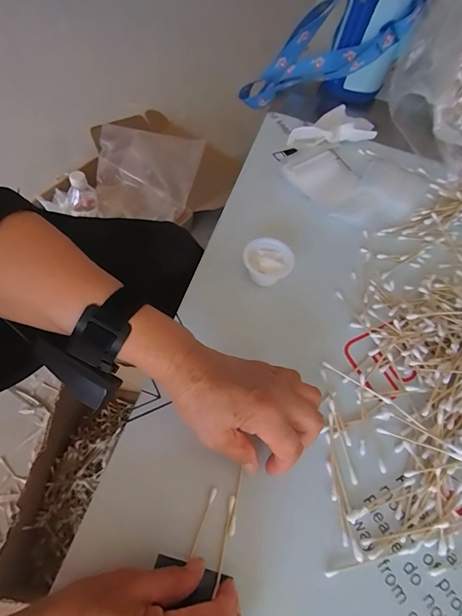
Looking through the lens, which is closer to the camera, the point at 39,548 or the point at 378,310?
the point at 378,310

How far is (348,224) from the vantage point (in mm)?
471

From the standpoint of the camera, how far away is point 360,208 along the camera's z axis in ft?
1.564

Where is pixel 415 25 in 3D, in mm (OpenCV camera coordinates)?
(268, -410, 566)

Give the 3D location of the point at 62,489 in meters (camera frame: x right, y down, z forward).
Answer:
(-0.280, 0.303, 0.625)

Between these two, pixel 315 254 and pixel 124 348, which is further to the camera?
pixel 315 254

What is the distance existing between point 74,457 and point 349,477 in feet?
1.683

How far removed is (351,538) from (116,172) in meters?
0.977

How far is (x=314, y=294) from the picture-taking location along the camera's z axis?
0.427 meters

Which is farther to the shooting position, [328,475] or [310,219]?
[310,219]

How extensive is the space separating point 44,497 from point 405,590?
55.9 centimetres

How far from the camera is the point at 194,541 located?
292 millimetres

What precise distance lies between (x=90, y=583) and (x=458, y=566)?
0.282 m

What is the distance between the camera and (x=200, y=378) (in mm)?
277

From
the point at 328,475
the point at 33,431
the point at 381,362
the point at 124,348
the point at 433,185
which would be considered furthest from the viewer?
the point at 33,431

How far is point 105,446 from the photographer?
0.675 meters

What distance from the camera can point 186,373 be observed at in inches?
10.93

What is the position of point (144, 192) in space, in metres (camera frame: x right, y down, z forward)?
(-0.227, -0.303, 1.008)

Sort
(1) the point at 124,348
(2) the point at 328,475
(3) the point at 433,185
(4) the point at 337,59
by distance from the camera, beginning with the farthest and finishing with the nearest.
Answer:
(4) the point at 337,59 → (3) the point at 433,185 → (2) the point at 328,475 → (1) the point at 124,348

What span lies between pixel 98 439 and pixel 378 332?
1.737ft

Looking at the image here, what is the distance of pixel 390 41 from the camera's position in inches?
20.89

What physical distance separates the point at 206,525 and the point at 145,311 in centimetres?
17.7

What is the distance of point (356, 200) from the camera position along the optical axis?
481 millimetres
